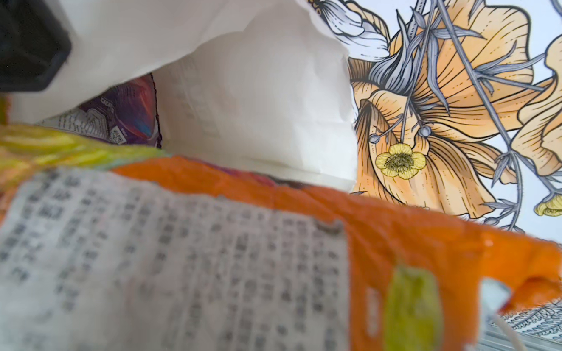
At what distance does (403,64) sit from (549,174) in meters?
0.21

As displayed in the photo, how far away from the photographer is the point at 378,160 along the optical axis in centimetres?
46.7

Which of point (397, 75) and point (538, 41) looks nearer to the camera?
point (538, 41)

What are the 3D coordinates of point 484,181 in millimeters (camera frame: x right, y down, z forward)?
(268, 10, 416)

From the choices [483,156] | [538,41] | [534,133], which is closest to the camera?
[538,41]

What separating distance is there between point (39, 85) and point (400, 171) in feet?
1.52

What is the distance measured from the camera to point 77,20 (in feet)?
0.22

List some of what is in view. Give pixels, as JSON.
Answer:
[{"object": "purple packet", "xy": [117, 116]}]

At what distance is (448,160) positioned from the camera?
42.1 centimetres

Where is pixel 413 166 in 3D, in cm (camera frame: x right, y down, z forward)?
(19.2, -0.9, 44.9)

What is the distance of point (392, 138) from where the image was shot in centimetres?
43.9

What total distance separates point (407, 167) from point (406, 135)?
2.00 inches

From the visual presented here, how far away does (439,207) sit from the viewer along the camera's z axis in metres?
0.47

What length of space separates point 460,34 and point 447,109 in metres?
0.08

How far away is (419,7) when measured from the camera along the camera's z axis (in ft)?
1.14

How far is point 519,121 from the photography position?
1.198 ft

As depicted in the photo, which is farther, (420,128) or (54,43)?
(420,128)

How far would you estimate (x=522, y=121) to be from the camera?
36.3 cm
